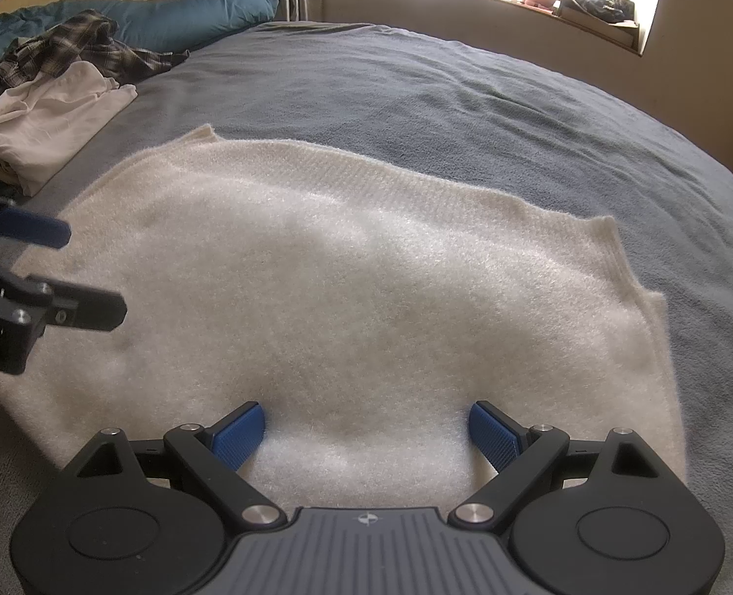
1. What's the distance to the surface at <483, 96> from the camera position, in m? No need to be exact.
The camera is 0.46 m from the surface at <483, 96>.
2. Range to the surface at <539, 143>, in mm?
Depth: 380 mm.
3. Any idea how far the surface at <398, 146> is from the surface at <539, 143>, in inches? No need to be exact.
About 7 in.
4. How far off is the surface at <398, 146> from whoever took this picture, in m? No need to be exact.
Somewhere near 0.33 m.
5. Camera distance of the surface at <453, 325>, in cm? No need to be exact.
17 cm from the camera.
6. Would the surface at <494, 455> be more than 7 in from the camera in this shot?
no
